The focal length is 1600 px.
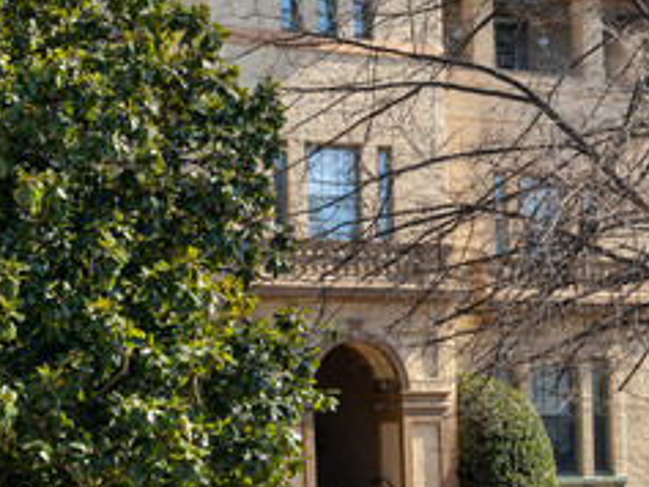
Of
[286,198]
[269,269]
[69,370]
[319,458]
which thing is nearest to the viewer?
[69,370]

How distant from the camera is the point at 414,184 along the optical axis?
26.9 m

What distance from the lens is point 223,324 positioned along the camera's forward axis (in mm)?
15734

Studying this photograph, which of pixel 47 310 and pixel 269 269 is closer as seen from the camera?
pixel 47 310

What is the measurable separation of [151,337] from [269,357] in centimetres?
164

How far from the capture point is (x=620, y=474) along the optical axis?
30.1 m

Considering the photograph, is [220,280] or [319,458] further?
[319,458]

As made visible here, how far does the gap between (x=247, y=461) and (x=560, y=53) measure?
17154 millimetres

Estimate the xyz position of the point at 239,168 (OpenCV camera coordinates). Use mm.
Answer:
(-840, -751, 15910)

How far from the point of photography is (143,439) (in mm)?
14170

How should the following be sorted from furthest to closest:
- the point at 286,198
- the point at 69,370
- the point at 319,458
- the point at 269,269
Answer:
the point at 319,458 → the point at 286,198 → the point at 269,269 → the point at 69,370

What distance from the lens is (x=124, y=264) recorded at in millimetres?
14771

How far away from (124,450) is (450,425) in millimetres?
14308

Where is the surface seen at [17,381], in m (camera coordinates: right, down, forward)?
(-2.58, 1.16, 13.76)

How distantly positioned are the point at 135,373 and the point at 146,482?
3.20 feet

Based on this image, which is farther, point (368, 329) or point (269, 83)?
point (368, 329)

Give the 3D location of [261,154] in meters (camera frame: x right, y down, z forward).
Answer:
(-0.64, -0.90, 16.19)

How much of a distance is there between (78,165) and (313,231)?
12245mm

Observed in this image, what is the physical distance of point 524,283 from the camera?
13305 millimetres

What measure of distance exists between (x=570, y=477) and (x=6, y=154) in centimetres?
1770

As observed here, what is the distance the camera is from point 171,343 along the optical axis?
14708 mm

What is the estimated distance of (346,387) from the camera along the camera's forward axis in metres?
31.0

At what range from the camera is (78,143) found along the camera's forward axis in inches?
569
